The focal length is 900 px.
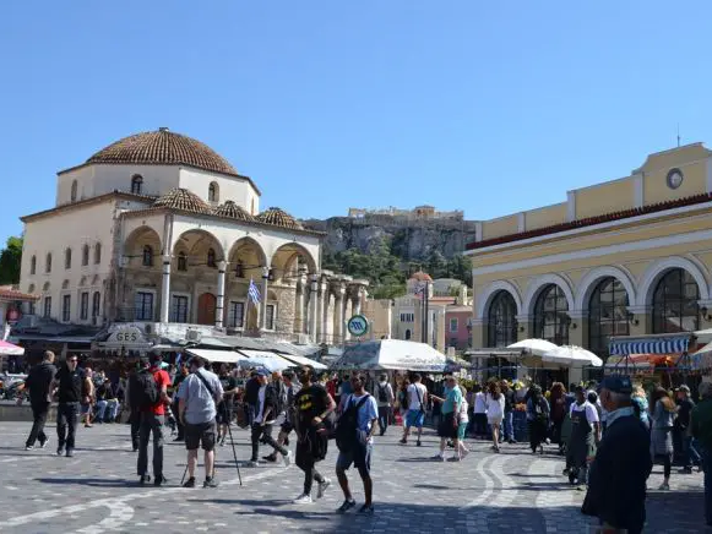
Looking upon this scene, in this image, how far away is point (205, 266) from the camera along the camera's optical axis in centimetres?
4825

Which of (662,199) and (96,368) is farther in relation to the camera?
(96,368)

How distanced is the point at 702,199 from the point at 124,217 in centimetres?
2835

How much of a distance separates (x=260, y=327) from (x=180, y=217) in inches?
283

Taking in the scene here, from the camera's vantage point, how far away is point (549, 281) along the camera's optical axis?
32.1 m

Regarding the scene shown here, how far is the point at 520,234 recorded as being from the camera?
33348 millimetres

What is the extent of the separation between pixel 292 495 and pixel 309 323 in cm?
3899

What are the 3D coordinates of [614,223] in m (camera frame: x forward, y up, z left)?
(29.13, 1.39, -8.27)

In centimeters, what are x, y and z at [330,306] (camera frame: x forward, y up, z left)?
(5776, -254, 165)

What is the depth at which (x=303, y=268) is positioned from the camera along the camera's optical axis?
169 feet

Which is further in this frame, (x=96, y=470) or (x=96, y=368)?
(x=96, y=368)

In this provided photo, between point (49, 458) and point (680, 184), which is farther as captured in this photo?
point (680, 184)

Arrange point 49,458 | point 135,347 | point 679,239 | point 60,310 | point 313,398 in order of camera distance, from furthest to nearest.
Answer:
1. point 60,310
2. point 135,347
3. point 679,239
4. point 49,458
5. point 313,398

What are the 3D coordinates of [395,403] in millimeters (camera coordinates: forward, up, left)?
(30252, -4563, -1308)

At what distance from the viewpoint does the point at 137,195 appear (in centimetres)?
4529

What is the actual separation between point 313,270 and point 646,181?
23.5 m

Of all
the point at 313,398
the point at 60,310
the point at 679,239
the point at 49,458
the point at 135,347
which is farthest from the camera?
the point at 60,310

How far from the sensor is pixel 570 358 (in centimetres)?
2324

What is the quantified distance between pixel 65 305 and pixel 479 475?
38.2 meters

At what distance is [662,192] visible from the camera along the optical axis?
28.2 m

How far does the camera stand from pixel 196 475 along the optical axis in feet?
40.0

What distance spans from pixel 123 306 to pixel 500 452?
1177 inches

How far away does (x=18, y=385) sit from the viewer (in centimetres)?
2840
